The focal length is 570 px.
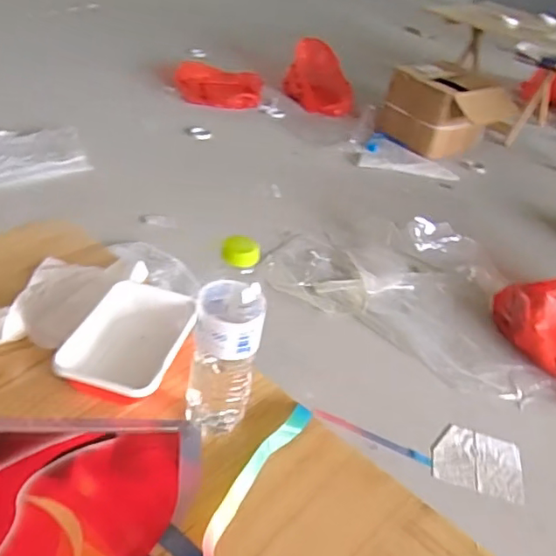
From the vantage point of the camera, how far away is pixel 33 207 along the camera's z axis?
6.097 feet

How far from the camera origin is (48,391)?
2.009 ft

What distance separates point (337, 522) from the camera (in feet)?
1.818

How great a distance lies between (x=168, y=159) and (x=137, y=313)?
1684 mm

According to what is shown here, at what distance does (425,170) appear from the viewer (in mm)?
2389

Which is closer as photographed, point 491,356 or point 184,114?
point 491,356

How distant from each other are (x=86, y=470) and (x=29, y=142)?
1889 mm

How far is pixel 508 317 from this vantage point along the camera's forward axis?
164.0cm

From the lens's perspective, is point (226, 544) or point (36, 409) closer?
point (226, 544)

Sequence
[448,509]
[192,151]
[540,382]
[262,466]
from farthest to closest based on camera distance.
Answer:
[192,151], [540,382], [448,509], [262,466]

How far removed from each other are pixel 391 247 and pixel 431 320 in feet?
1.169

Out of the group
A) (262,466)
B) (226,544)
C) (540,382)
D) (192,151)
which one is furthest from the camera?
(192,151)

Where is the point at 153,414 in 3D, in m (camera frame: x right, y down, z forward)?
(-0.137, 0.151, 0.626)

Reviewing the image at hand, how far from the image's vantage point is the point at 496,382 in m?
1.480

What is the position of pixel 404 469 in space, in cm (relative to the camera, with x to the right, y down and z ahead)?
(27.9, 42.2, 125.6)

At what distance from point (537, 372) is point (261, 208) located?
1071 mm

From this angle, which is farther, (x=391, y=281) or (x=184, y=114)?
(x=184, y=114)

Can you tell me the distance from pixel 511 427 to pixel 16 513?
122.1 cm

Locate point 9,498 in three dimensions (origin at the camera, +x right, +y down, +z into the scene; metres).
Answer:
(-0.243, 0.199, 0.513)

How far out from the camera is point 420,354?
155.3 cm

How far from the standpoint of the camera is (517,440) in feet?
4.536

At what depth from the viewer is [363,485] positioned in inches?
23.33

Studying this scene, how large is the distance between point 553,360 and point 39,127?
6.657 ft
